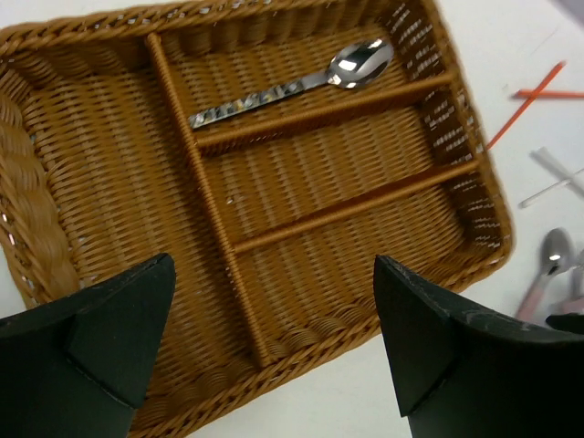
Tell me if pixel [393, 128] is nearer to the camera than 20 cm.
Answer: No
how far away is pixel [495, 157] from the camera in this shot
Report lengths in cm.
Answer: Around 43.2 cm.
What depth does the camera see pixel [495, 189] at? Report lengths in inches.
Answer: Looks like 13.6 in.
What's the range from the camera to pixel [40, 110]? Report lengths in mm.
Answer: I'd estimate 273 mm.
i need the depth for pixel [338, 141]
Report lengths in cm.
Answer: 35.6 cm, roughly.
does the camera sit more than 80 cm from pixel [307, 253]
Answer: No
